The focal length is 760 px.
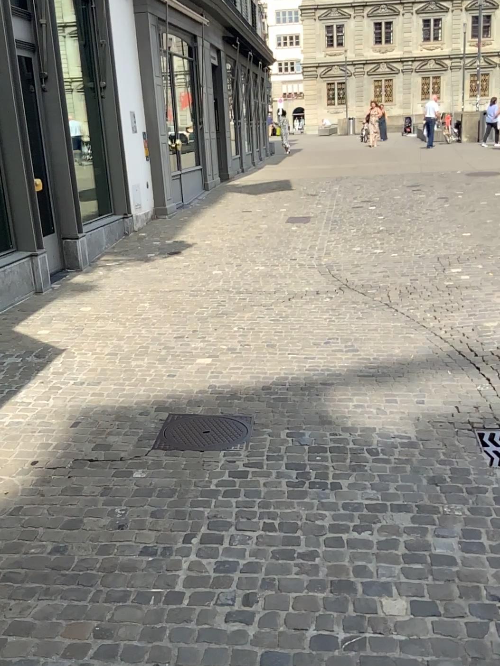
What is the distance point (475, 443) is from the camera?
3954mm

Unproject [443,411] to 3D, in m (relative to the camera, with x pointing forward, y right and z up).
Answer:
(4.42, 1.14, -0.47)

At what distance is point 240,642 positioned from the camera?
243 cm

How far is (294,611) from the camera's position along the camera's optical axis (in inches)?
102

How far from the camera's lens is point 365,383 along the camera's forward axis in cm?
489

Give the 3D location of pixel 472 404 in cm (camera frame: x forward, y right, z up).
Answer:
(452, 134, -44)

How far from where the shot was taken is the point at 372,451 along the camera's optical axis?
3.90 m

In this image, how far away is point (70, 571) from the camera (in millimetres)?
2848

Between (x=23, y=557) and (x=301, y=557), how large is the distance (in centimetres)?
109

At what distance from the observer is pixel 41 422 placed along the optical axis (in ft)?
14.1

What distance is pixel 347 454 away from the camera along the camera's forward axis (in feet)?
12.7

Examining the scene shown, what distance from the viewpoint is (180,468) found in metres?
3.72

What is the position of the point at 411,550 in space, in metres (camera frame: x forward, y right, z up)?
(2.95, 0.64, -0.86)

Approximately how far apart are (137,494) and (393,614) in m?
1.39
